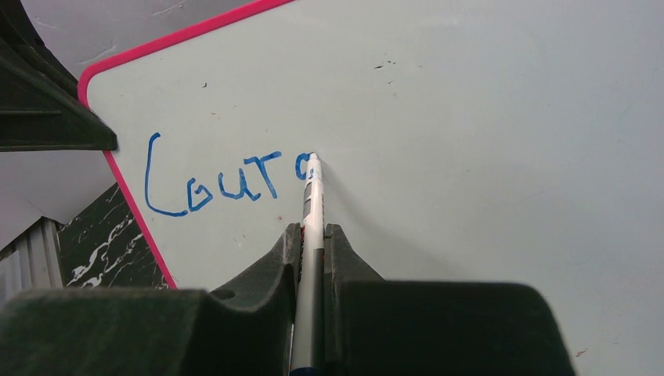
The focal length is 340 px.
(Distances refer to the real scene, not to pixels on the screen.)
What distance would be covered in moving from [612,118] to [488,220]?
71 mm

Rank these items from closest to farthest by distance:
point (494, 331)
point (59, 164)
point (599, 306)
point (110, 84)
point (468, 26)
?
point (494, 331), point (468, 26), point (599, 306), point (110, 84), point (59, 164)

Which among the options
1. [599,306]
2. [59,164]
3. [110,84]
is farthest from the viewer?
[59,164]

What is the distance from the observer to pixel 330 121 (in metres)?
0.19

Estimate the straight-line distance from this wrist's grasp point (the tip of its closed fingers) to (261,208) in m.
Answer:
0.08

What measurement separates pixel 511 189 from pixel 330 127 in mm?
100

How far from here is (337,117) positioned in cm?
18.4

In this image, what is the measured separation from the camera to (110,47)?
1.642 ft

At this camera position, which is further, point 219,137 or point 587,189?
point 219,137

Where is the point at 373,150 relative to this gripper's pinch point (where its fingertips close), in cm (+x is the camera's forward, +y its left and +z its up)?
(3.6, -3.0, 4.0)

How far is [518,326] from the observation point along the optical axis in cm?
3.2

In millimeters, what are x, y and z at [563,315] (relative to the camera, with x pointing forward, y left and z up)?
(195, -134, -72)

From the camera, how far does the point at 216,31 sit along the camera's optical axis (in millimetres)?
183

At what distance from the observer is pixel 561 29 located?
5.66 inches

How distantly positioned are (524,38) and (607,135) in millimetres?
59

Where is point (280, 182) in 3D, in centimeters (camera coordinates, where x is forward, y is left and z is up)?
(20.8, 3.2, 0.6)

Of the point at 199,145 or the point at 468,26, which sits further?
the point at 199,145

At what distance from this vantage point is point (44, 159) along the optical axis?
530 millimetres

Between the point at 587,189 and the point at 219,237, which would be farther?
the point at 219,237

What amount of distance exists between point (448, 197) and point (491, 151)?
32mm

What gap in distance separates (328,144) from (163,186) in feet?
0.41

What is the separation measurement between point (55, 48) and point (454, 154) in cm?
55.7

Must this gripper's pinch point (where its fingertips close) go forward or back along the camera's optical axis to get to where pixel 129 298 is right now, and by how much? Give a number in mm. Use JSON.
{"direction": "back", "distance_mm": 116}

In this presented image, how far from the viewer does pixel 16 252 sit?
564 mm

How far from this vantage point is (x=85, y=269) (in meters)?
0.48

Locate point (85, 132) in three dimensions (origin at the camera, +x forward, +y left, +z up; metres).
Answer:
(0.222, 0.163, 0.039)

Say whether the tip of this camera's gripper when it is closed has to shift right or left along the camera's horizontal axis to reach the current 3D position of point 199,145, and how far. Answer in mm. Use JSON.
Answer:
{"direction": "left", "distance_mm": 76}
